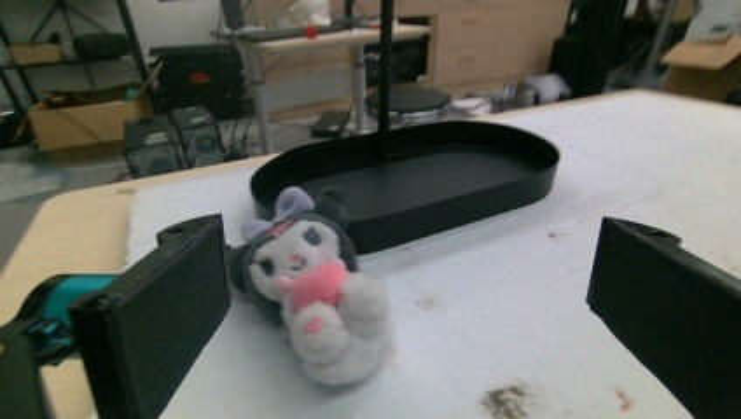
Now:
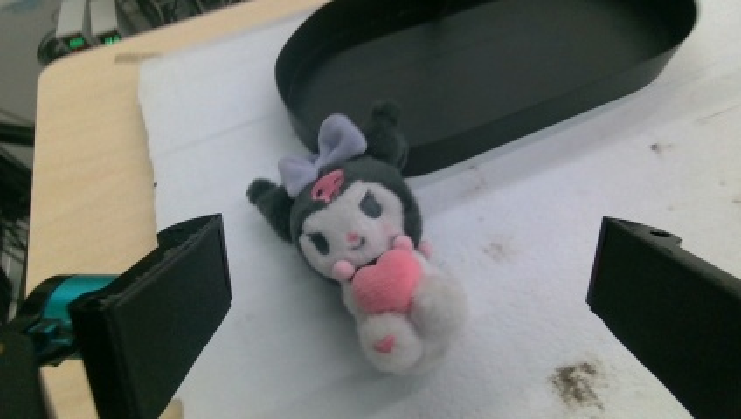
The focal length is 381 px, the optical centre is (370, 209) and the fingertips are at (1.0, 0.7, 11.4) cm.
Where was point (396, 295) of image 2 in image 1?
[326, 286]
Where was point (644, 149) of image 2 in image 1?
[543, 236]
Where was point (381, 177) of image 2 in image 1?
[323, 220]
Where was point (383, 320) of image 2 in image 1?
[314, 307]
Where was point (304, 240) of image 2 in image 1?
[255, 266]
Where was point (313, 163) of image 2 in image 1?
[270, 221]
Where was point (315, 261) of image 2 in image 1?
[261, 282]
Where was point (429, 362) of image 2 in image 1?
[356, 361]
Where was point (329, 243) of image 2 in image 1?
[274, 264]
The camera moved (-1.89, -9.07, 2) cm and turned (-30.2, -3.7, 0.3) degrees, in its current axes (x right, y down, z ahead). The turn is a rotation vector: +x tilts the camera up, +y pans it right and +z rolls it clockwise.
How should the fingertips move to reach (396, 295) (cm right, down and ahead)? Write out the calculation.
Match in image 1: (326, 286)
Lens distortion: small
Without the rotation = (326, 286) rotated by (30.2, 3.7, -0.3) degrees = (350, 80)
Disparity in y = 80 - 295 = -215 px
Pixels from centre = 80 - 209 = -129 px
Depth = (focal length · move down - pixels from centre · move ahead) / disparity = (381 · (-9.07) - (-129) · 2) / (-215) = (-3455.67 - (-258)) / (-215) = -3197.67 / (-215) = 14.9 cm
Right of the camera = (x - centre x) · depth / focal length = (396 - 370) · 14.9 / 381 = 1.0 cm
Down from the camera = (y - centre y) · depth / focal length = (295 - 209) · 14.9 / 381 = 3.4 cm
Offset = (right, down, depth) - fingertips = (1.0, 3.4, 14.9) - (1.0, 0.7, 11.4) = (0.0, 2.7, 3.5) cm
Between the fingers? no
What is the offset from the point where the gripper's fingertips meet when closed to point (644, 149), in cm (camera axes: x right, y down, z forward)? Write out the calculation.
Match in image 1: (543, 236)
Lens distortion: small
Without the rotation = (543, 236) rotated by (30.2, 3.7, -0.3) degrees = (596, 18)
Disparity in y = 18 - 149 = -131 px
Pixels from centre = 18 - 209 = -191 px
Depth = (focal length · move down - pixels from centre · move ahead) / disparity = (381 · (-9.07) - (-191) · 2) / (-131) = (-3455.67 - (-382)) / (-131) = -3073.67 / (-131) = 23.5 cm
Right of the camera ≈ 17.1 cm
Down from the camera ≈ -3.7 cm
Offset = (right, down, depth) - fingertips = (17.1, -3.7, 23.5) - (1.0, 0.7, 11.4) = (16.1, -4.4, 12.1) cm
Between the fingers? no
